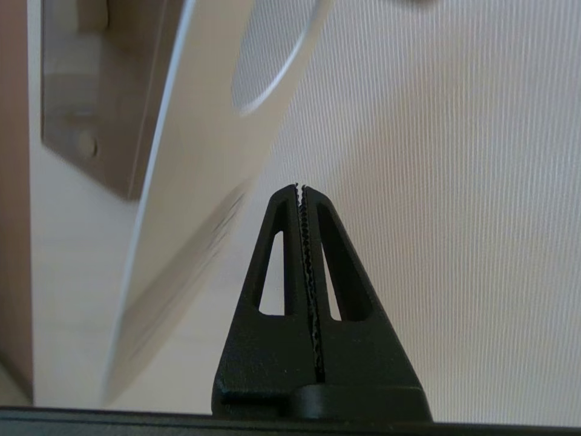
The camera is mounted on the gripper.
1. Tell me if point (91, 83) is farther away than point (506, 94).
yes
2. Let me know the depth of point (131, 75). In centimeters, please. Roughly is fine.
16 cm
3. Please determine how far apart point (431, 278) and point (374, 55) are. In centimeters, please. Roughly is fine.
9 cm
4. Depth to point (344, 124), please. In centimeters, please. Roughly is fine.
15 cm
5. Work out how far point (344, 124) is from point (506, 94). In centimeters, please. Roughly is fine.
5 cm
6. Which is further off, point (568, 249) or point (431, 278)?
point (431, 278)
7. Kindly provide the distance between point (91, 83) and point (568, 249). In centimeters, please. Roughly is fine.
20 cm
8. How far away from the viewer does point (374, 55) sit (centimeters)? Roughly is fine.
13 cm
